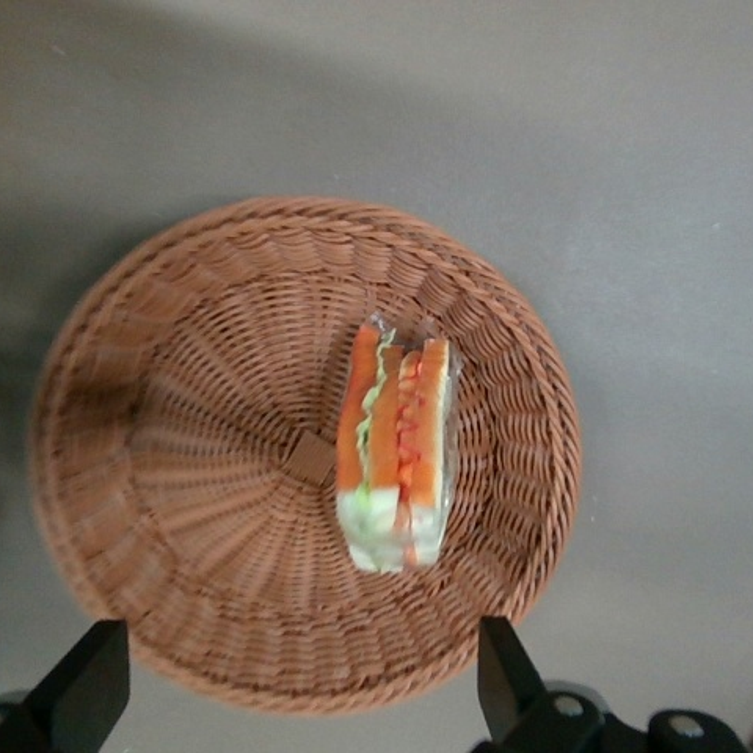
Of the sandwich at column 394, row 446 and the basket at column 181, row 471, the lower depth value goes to the sandwich.
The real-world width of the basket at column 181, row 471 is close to 28 cm.
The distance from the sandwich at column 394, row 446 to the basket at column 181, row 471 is 16 cm.
